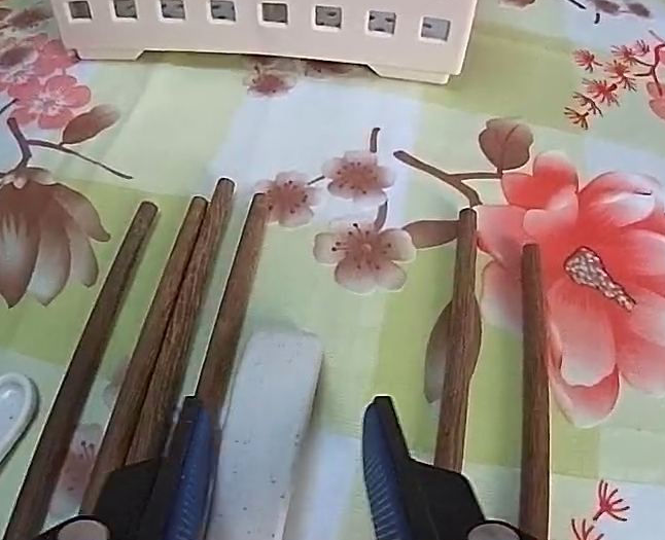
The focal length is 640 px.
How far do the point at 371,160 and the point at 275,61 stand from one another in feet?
0.19

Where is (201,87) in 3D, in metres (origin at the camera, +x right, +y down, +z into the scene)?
(-0.044, -0.061, 0.204)

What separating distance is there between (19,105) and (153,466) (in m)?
0.16

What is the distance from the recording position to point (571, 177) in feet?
0.62

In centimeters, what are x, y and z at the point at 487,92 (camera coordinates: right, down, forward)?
(5.4, -6.1, 21.0)

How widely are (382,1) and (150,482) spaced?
152 mm

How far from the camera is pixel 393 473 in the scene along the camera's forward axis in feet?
0.32

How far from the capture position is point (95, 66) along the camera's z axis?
212 millimetres

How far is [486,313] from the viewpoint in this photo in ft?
0.53

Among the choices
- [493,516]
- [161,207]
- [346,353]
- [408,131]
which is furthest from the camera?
[408,131]

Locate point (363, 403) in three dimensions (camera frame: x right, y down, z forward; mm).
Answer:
(7, 31, 144)

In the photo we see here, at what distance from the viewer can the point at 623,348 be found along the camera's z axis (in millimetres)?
155

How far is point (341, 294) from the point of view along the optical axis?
0.527ft

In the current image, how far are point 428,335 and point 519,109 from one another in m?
0.10

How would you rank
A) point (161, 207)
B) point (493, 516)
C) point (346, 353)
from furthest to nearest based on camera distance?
point (161, 207)
point (346, 353)
point (493, 516)

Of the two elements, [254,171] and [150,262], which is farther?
[254,171]

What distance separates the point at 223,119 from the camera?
0.20 meters

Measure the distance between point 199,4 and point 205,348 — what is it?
11.2cm

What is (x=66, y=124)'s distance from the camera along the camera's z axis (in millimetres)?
193

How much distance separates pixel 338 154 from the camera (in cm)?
18.8

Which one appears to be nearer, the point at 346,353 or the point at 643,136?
the point at 346,353

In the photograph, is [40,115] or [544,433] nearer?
[544,433]
